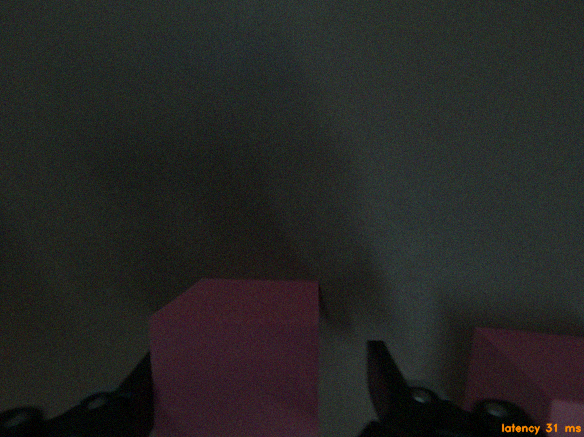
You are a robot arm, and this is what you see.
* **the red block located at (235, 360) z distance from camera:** 12 centimeters
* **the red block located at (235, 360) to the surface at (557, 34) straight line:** 20 centimeters
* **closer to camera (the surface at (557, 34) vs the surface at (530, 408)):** the surface at (530, 408)
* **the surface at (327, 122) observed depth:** 17 centimeters
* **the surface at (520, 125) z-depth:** 16 centimeters
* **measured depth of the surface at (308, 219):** 17 centimeters
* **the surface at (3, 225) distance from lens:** 18 centimeters
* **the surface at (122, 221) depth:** 18 centimeters
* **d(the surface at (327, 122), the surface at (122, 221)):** 11 centimeters
